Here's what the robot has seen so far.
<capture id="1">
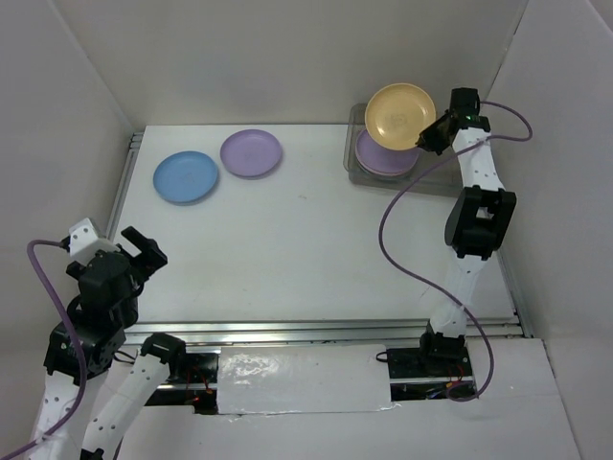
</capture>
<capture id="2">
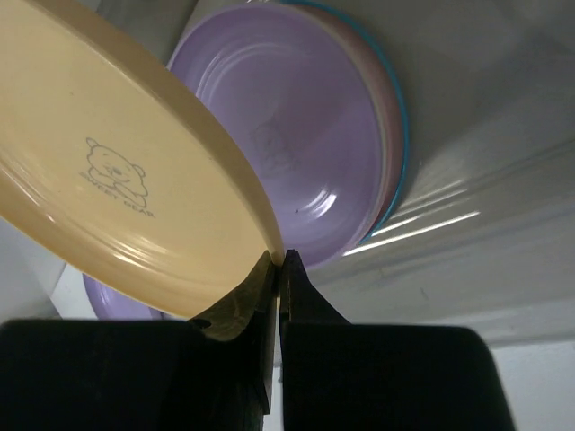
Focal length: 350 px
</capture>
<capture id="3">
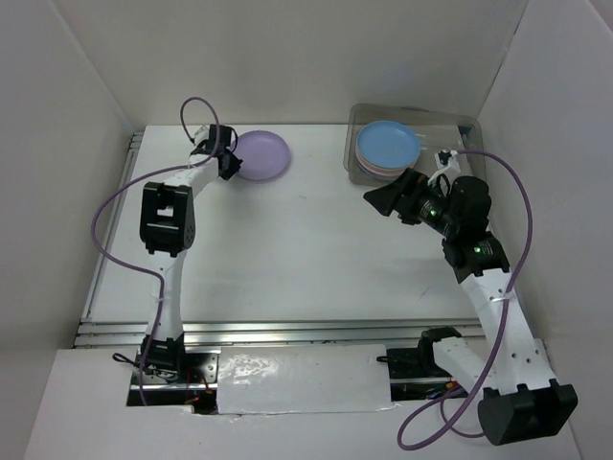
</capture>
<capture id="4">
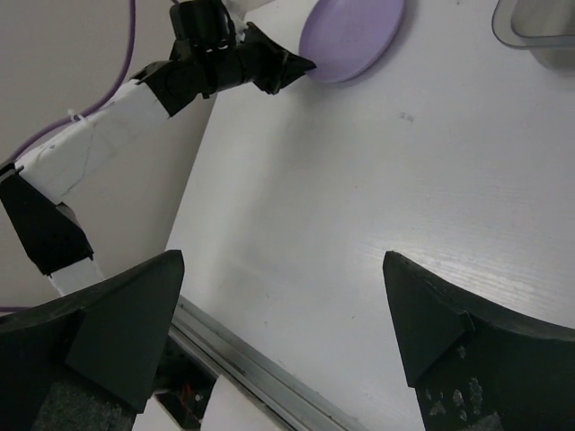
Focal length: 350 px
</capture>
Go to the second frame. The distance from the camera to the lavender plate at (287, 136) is 27 centimetres.
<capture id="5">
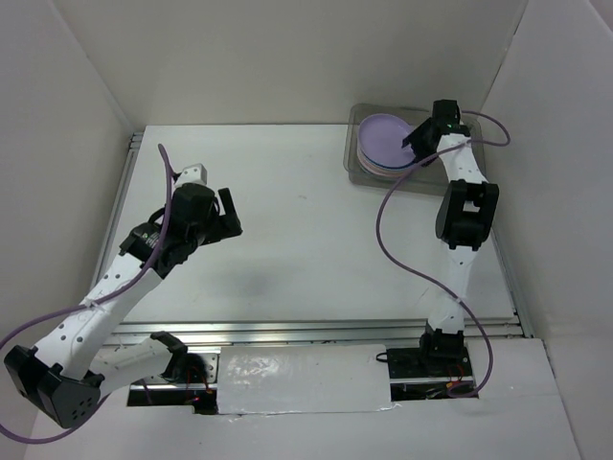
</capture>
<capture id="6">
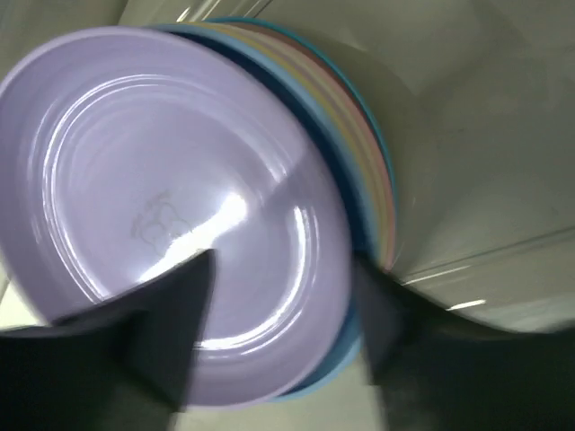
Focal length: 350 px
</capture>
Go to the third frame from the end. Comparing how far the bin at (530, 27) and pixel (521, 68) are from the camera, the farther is pixel (521, 68).
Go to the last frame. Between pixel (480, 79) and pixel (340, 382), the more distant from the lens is pixel (340, 382).
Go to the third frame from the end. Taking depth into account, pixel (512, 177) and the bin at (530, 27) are 14 centimetres apart.
